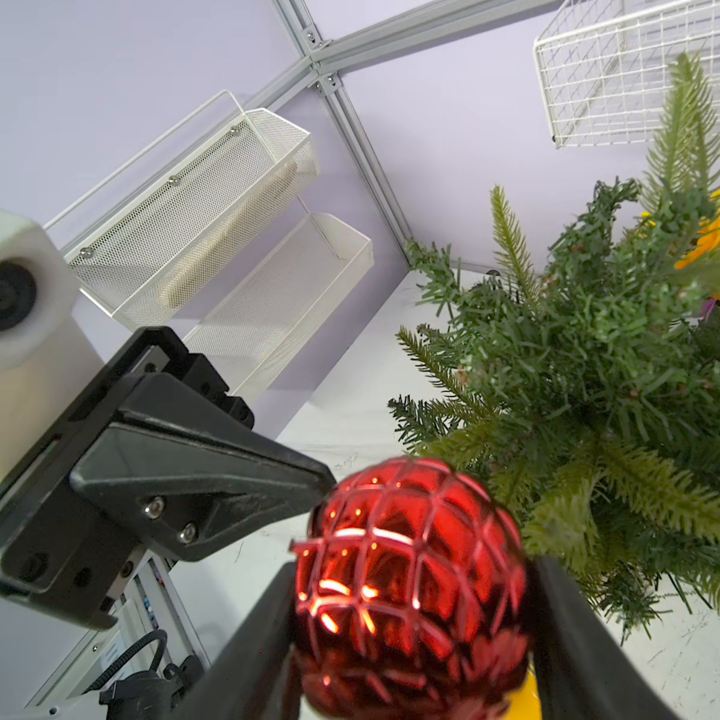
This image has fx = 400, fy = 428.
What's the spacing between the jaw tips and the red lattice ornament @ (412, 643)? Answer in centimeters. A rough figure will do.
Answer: From the fingertips, the distance to the red lattice ornament @ (412, 643) comes to 2 centimeters.
